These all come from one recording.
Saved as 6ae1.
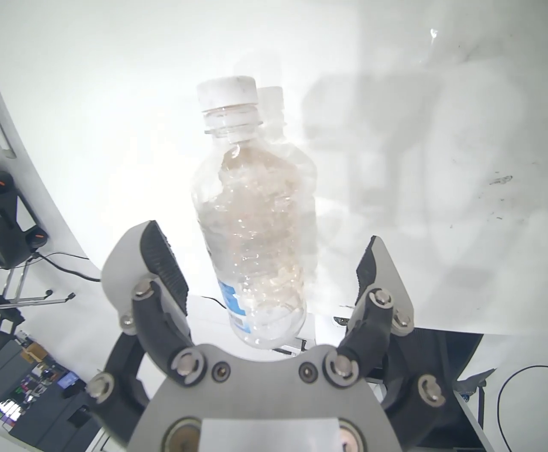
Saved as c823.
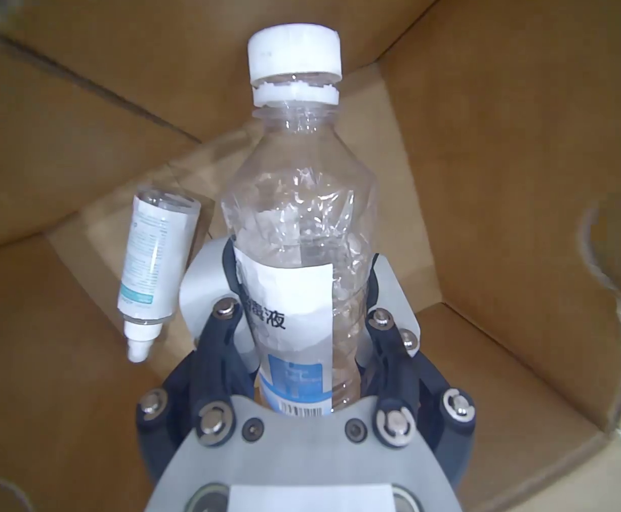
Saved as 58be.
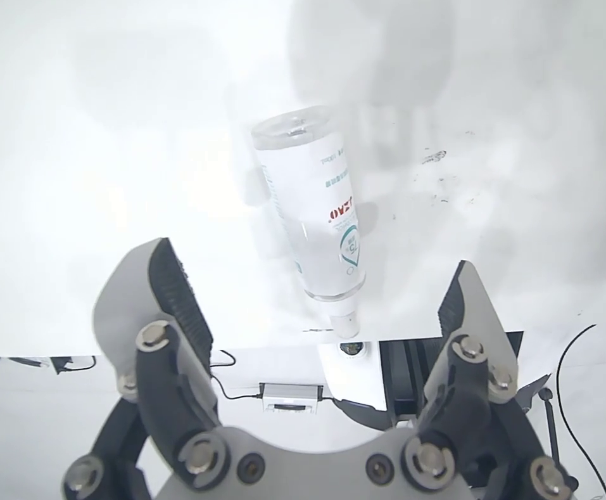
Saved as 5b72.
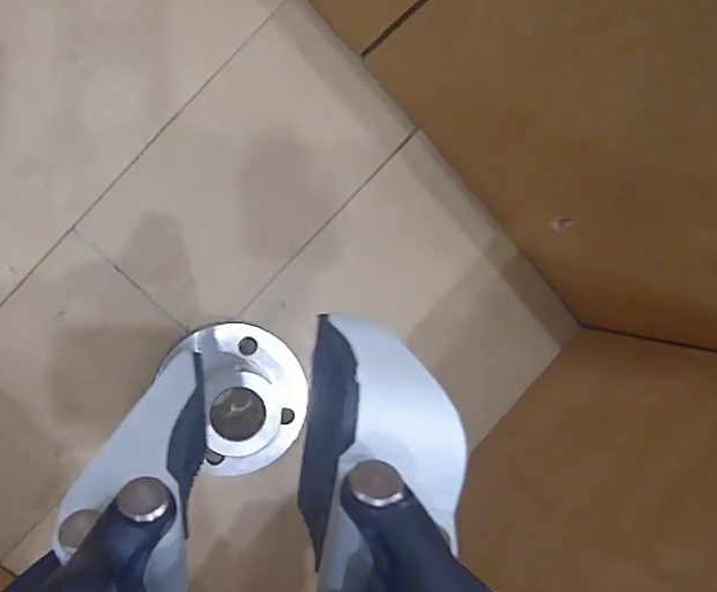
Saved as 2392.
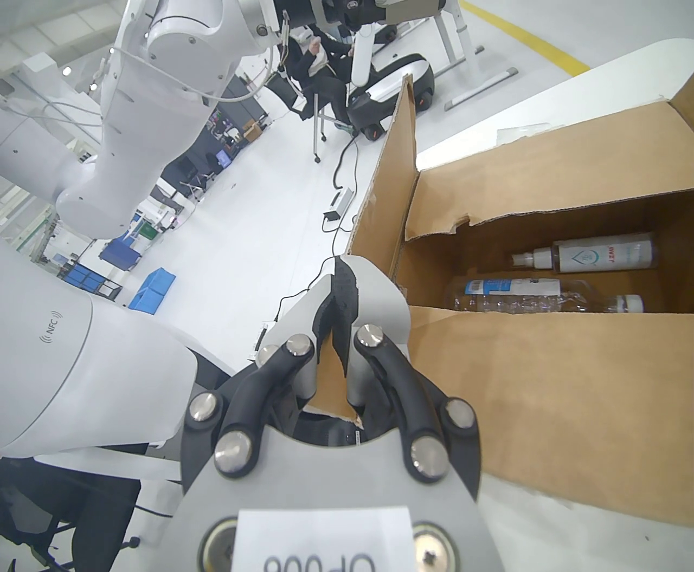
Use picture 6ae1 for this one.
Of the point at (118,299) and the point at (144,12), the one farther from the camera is the point at (144,12).
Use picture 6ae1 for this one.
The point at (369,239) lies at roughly 16.3 centimetres from the camera.
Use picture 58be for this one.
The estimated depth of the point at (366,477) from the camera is 5.6 centimetres.
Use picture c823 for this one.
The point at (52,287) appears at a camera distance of 17.5 centimetres.
